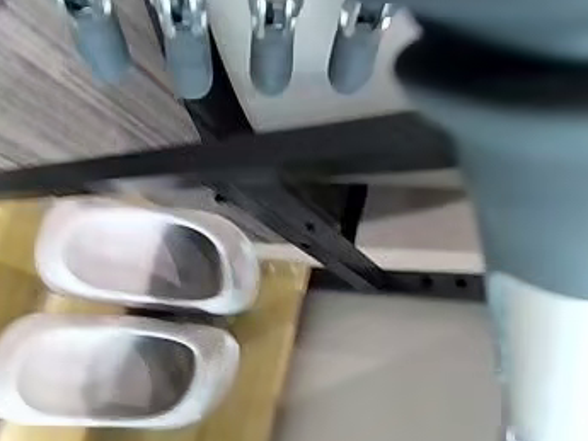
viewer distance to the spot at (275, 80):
162 millimeters
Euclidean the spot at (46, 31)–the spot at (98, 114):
127 millimeters
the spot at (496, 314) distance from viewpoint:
106 millimeters
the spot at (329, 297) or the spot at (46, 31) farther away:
The spot at (46, 31)
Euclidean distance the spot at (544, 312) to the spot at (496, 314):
12 millimeters
